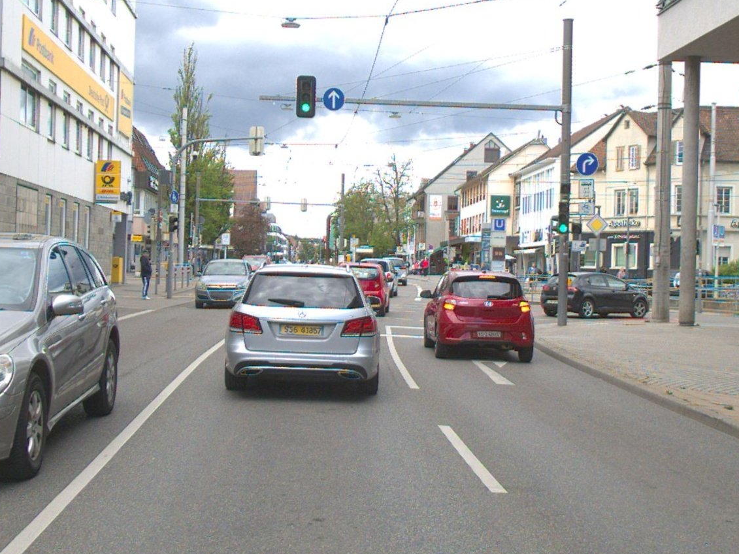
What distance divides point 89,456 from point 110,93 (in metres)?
40.8

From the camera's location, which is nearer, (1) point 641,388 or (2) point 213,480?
(2) point 213,480

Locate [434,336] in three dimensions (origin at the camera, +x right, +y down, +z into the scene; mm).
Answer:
(1236, 1087, 20129)

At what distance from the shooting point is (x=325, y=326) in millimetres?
11414

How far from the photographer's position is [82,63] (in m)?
40.8

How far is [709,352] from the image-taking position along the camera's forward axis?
812 inches

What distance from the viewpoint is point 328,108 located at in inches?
1088

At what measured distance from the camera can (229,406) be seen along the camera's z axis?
1128 cm

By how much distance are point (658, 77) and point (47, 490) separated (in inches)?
1080

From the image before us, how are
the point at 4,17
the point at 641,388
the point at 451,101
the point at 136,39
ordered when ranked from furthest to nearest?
the point at 136,39, the point at 4,17, the point at 451,101, the point at 641,388

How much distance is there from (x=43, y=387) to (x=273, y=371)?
4.17 m

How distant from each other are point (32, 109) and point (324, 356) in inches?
1024

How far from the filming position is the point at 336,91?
27612 mm

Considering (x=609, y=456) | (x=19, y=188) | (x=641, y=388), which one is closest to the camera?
(x=609, y=456)

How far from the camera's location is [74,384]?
8.40 m

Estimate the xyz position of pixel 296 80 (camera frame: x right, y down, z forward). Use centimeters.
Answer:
(-189, -486, 2722)

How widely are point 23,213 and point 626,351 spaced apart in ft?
66.9

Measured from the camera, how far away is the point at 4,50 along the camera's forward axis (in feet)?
98.1

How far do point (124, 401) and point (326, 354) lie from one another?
7.16 ft

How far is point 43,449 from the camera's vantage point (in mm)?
7496

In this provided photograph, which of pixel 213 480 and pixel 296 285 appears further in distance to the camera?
pixel 296 285

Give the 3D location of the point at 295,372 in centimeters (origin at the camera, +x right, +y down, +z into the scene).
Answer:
(-80, 97, 1128)

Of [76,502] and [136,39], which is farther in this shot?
[136,39]
